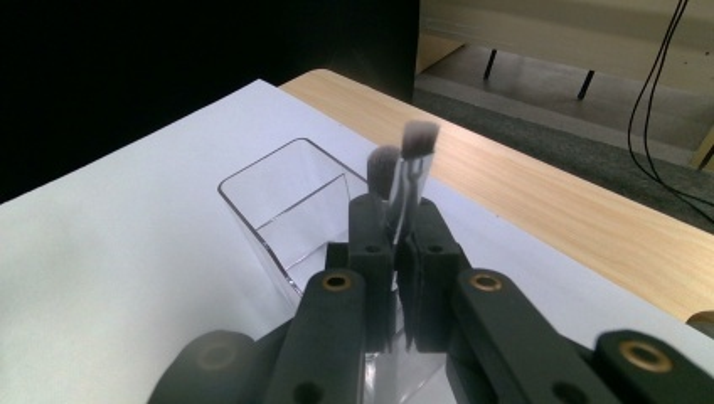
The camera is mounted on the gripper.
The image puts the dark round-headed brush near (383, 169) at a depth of 16 centimeters.
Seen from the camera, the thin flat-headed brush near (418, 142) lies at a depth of 7 centimeters.
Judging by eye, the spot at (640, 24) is 101 centimeters from the camera.
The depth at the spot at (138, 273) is 30 centimeters.
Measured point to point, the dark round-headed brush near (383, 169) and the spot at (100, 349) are 24 centimeters apart.
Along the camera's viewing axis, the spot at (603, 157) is 125 centimeters out.
